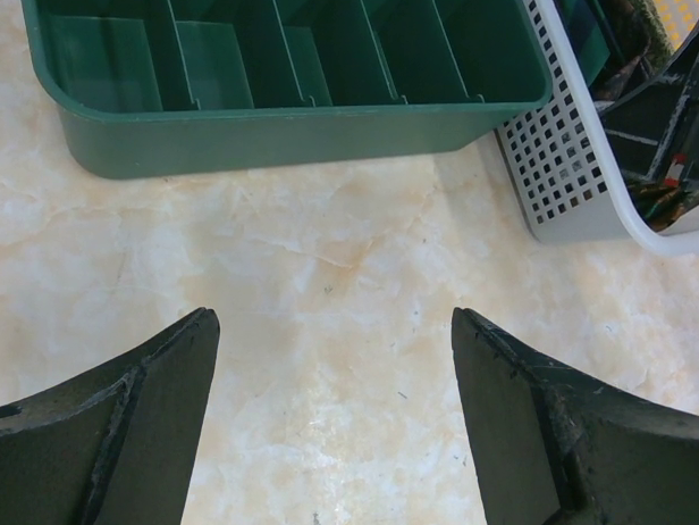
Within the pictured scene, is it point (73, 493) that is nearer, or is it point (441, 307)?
point (73, 493)

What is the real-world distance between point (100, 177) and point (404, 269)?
20.0 centimetres

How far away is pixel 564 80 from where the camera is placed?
0.33 metres

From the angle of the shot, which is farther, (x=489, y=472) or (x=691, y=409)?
(x=691, y=409)

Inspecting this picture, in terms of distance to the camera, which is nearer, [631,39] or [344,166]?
[344,166]

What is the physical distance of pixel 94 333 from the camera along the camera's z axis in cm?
24.9

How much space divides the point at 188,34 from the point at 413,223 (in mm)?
199

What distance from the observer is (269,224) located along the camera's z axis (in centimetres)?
30.8

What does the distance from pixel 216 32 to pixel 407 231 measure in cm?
18.9

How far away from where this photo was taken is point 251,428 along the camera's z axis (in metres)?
0.27

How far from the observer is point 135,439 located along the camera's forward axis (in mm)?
89

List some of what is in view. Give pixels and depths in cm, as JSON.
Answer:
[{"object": "green tray", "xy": [275, 122], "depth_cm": 24.2}]

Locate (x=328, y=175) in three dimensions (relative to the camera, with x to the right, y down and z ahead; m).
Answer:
(-0.015, -0.060, 0.336)

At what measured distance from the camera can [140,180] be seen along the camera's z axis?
28.0 centimetres

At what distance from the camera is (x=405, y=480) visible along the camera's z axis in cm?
30.3

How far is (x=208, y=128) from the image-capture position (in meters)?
0.23

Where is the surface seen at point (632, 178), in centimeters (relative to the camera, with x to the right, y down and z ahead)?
(19.2, -5.7, 33.7)

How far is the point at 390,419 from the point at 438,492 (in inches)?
2.16
